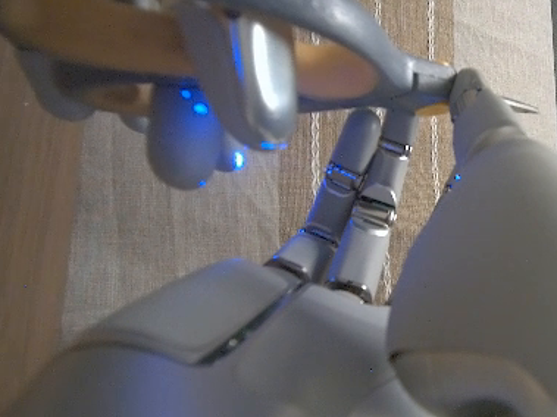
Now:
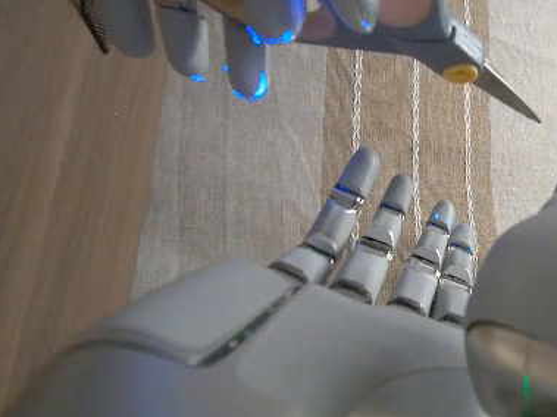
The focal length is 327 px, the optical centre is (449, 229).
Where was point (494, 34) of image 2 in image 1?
[459, 18]
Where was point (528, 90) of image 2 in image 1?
[494, 77]
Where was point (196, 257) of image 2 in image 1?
[139, 261]
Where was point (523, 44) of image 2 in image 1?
[489, 29]
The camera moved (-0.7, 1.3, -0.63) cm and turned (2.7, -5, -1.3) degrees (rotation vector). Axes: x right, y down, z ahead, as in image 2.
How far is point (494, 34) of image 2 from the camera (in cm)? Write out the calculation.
In image 1: (459, 18)
Lens distortion: small, but non-square pixels can throw off triangulation
Depth ≈ 71.8 cm
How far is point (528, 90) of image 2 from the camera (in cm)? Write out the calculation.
In image 1: (494, 77)
Lens distortion: small, but non-square pixels can throw off triangulation
Depth ≈ 73.2 cm
